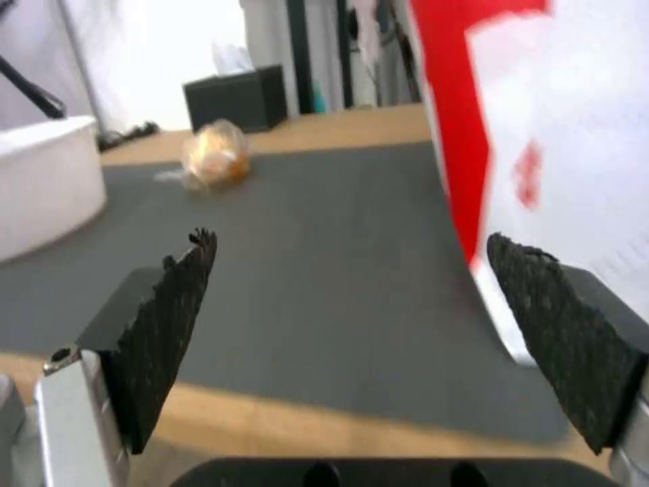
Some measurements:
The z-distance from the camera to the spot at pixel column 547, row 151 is 16.4 centimetres.
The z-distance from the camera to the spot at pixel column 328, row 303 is 26.1 centimetres.
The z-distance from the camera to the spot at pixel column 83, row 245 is 41.2 centimetres.
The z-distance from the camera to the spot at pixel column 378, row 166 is 46.6 centimetres.
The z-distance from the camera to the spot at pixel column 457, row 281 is 25.7 centimetres.
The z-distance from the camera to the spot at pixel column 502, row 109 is 17.0 centimetres.
